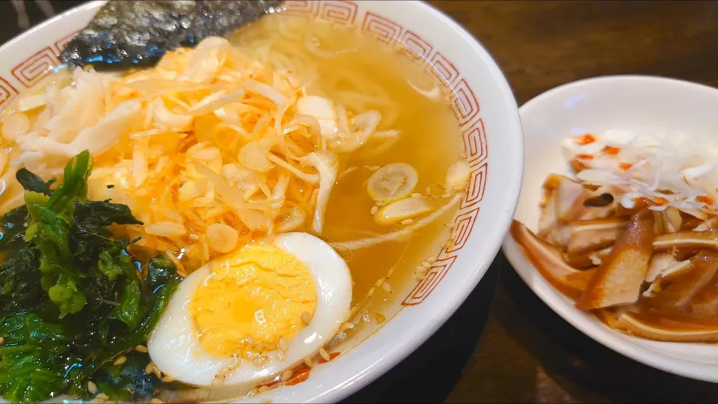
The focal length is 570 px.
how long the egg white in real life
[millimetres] 54
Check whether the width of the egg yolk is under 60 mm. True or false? true
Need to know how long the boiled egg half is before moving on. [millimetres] 54
